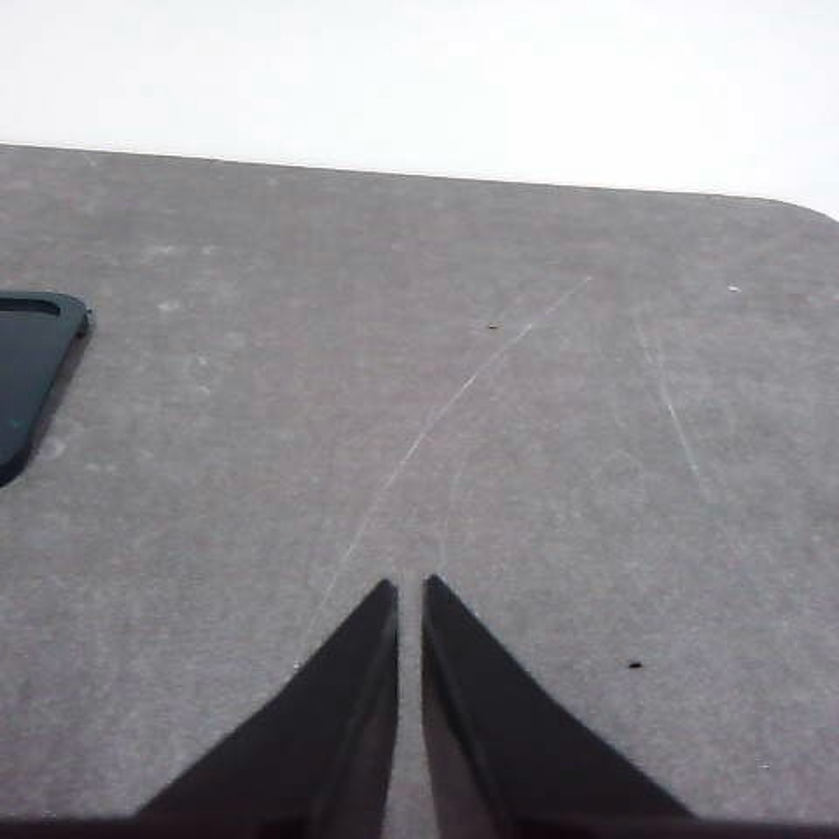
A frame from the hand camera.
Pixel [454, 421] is 0.0 cm above the tabletop.
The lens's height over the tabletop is 20.8 cm.
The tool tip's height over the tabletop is 11.6 cm.
